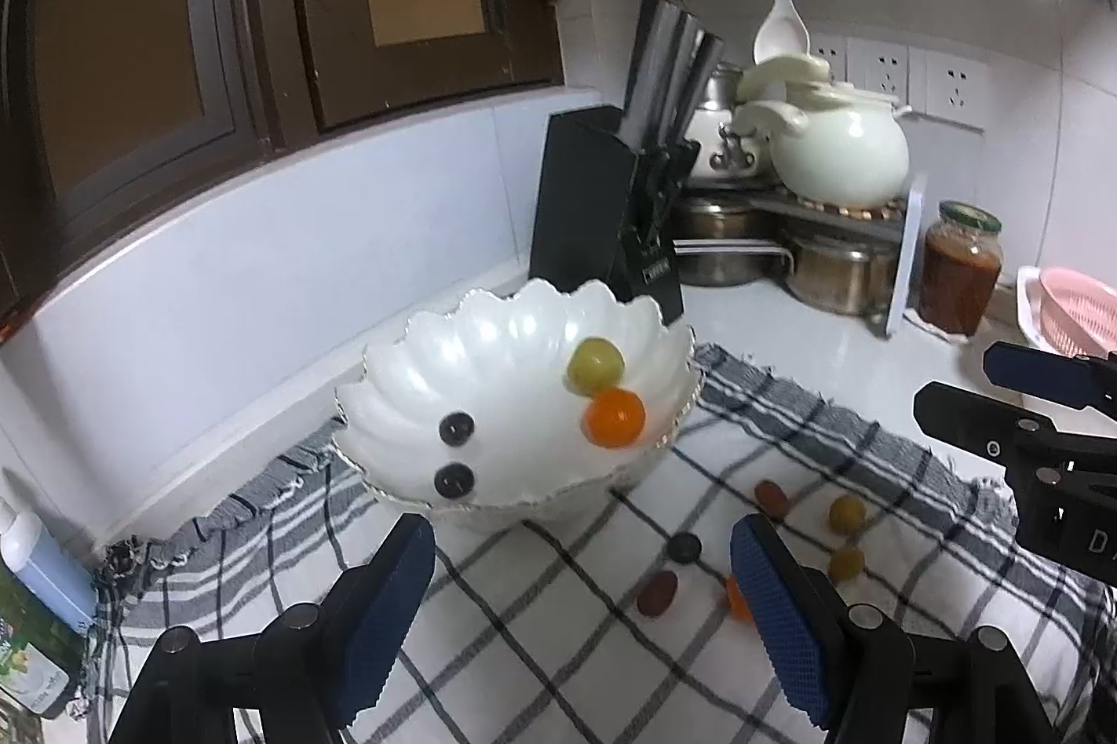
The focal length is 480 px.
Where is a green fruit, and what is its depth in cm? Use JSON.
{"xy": [594, 366], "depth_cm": 39.0}
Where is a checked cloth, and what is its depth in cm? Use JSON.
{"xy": [549, 685], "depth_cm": 22.9}
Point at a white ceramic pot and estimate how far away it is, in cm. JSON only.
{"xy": [840, 151], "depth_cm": 37.1}
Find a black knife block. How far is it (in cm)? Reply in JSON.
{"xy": [612, 206], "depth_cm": 40.3}
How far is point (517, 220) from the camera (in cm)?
54.8
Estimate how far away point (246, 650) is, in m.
0.062
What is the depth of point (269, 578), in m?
0.290
